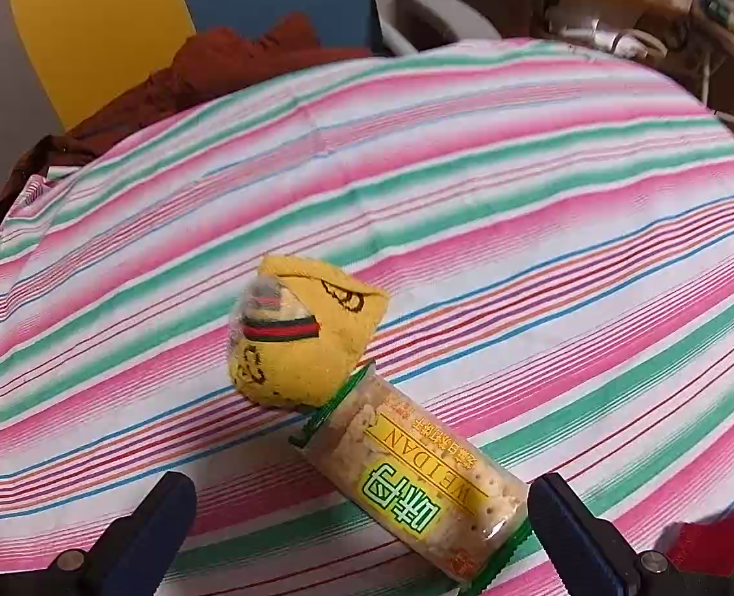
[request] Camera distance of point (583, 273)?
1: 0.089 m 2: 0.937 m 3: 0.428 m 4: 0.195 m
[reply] 4
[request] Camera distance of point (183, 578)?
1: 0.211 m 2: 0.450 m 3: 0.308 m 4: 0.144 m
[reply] 4
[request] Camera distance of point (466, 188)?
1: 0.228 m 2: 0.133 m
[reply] 1
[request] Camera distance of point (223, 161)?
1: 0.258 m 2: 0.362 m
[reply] 1
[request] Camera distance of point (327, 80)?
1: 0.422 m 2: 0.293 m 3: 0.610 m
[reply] 2
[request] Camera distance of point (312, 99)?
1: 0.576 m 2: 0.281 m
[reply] 2
